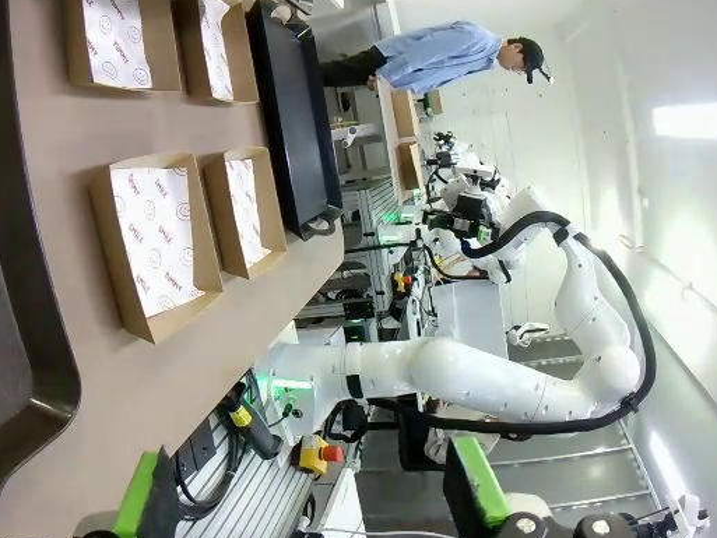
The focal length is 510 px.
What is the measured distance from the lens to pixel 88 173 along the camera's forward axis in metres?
0.358

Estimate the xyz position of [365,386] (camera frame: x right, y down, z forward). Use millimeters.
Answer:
(15, 231, 979)

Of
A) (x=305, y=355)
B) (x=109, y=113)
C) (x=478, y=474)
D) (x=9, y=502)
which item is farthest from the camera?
(x=305, y=355)

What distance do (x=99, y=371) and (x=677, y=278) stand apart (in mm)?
3620

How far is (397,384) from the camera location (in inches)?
38.38

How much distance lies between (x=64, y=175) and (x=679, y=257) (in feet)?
11.741

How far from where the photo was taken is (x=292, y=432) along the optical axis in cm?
100.7

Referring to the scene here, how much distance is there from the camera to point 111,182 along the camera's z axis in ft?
1.143

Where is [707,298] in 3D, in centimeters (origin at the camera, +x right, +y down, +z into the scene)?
(216.6, 16.0, 261.3)

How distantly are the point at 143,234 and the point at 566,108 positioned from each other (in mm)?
4797

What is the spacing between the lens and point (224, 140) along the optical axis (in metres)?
0.606

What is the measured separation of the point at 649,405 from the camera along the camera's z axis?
369.4 cm

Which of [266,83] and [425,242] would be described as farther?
[425,242]

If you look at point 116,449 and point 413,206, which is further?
point 413,206

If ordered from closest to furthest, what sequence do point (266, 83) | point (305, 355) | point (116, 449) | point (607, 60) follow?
point (116, 449) → point (266, 83) → point (305, 355) → point (607, 60)

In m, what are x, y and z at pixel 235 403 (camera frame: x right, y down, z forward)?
(-0.195, 0.214, 0.770)

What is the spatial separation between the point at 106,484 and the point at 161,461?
0.907 ft

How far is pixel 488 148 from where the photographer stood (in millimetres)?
4645

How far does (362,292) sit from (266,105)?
2.053 m

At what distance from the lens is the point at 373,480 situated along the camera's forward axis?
4.213 meters

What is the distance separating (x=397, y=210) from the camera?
302.1 cm

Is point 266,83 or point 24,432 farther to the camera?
point 266,83

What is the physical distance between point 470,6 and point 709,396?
368.7cm
